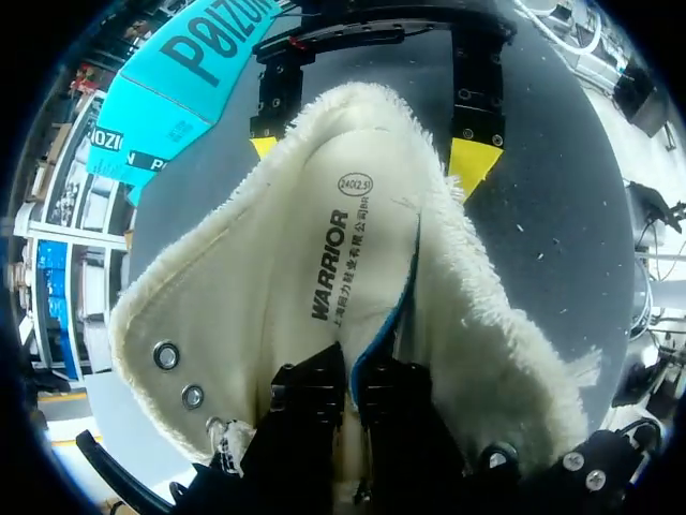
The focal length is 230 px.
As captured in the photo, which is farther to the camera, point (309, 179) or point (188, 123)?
point (188, 123)

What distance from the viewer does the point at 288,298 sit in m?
0.10

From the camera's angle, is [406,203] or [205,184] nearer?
[406,203]

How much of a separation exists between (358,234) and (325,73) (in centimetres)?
16.2

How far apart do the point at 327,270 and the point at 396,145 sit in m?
0.07

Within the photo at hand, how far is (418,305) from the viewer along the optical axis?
84mm

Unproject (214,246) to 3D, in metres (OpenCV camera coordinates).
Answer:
(-0.041, -0.006, 0.060)

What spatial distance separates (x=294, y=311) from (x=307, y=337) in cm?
1.3

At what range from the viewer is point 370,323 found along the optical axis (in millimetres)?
92

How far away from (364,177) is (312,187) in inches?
0.94

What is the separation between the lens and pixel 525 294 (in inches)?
3.50

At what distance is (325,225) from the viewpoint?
0.319 feet

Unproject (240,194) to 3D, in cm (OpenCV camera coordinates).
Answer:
(-3.7, -2.3, 6.7)

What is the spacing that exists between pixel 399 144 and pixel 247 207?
0.07 meters

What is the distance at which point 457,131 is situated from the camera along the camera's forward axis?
64 mm

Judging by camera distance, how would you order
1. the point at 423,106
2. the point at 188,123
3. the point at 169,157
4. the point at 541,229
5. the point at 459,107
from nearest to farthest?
1. the point at 459,107
2. the point at 541,229
3. the point at 423,106
4. the point at 188,123
5. the point at 169,157

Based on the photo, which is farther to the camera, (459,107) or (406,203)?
(406,203)

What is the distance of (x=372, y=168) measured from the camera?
95mm

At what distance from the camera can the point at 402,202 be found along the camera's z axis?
0.09 metres

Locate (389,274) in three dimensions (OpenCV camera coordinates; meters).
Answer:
(0.016, 0.004, 0.091)

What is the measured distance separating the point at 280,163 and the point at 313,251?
40 mm

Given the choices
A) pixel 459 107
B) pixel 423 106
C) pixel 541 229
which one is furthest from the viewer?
pixel 423 106

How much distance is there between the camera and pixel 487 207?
0.323ft
